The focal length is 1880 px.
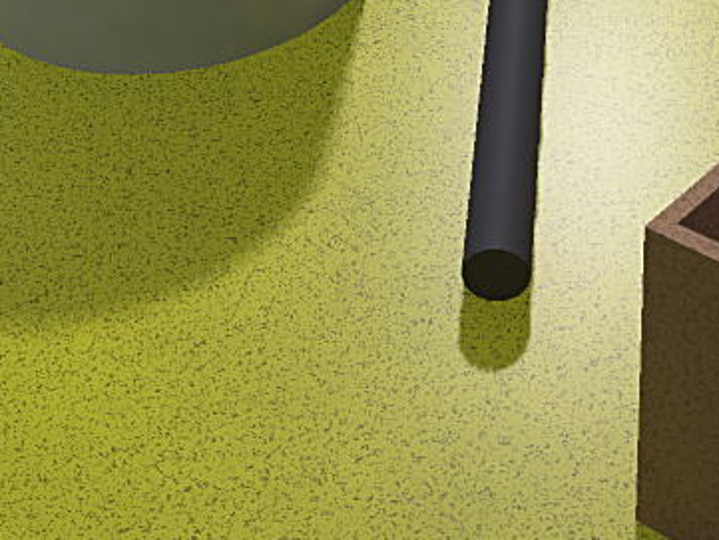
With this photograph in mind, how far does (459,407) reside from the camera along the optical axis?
2.094 ft

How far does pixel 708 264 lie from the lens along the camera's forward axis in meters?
0.51

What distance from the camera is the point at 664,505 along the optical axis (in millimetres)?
580

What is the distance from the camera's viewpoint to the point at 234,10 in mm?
791

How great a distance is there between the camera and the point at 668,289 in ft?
1.72

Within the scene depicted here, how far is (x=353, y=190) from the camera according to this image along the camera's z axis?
73.3cm

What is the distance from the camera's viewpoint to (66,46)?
80.4 cm
